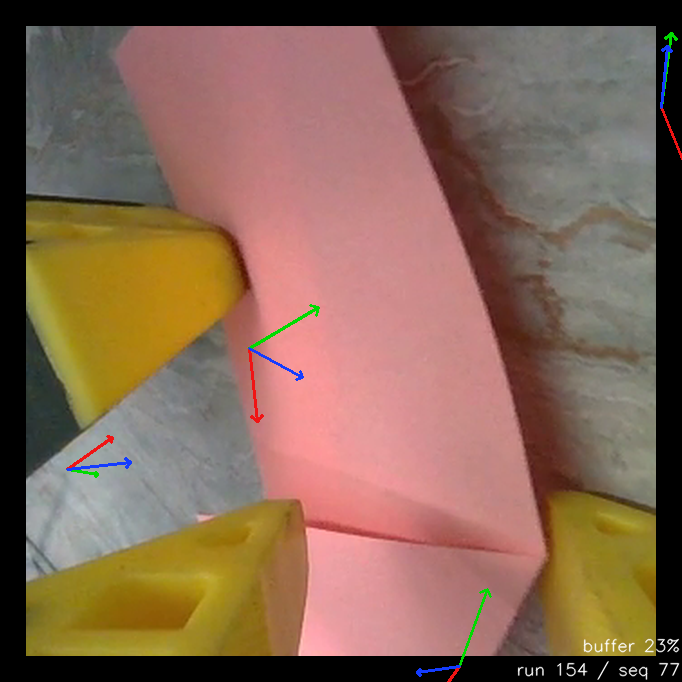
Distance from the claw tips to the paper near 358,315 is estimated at 3.5cm.
